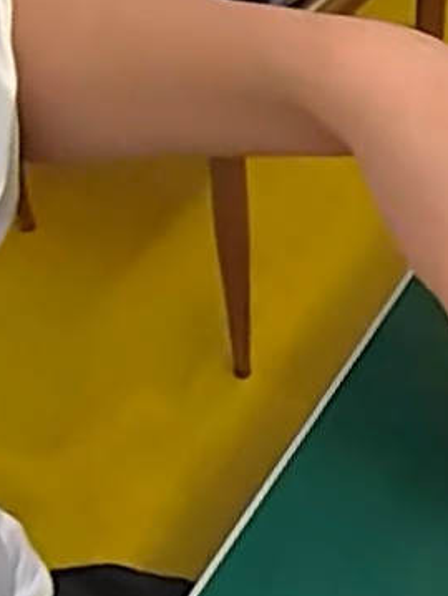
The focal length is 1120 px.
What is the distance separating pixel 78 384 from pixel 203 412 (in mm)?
162

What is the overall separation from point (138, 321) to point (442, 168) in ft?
3.858

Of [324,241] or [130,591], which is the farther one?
[324,241]

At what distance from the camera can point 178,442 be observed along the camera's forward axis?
4.537 feet

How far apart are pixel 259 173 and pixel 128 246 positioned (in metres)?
0.212

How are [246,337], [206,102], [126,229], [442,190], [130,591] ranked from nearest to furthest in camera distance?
[442,190], [206,102], [130,591], [246,337], [126,229]

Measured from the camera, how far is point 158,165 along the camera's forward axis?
154.0 centimetres

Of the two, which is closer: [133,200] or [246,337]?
[246,337]

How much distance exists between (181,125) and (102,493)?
100.7 centimetres

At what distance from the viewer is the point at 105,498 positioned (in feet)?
4.462

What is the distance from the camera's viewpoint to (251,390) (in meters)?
1.392

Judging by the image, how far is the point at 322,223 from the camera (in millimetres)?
1415

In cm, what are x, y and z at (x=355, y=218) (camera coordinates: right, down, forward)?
(16.7, -10.0, 140.8)

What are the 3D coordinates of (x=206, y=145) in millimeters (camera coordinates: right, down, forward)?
(-6, -55, 404)

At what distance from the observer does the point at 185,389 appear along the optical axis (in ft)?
4.607

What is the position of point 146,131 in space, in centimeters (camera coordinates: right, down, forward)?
(-3.0, -6.3, 42.3)

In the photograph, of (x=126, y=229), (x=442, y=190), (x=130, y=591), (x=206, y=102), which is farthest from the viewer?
(x=126, y=229)

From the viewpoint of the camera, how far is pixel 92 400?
1.414 meters

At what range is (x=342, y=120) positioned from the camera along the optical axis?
1.026ft

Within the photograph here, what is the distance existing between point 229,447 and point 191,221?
311 millimetres

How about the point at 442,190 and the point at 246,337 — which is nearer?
the point at 442,190

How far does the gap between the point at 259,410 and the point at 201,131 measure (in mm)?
1009

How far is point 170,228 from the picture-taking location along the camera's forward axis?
1.514m
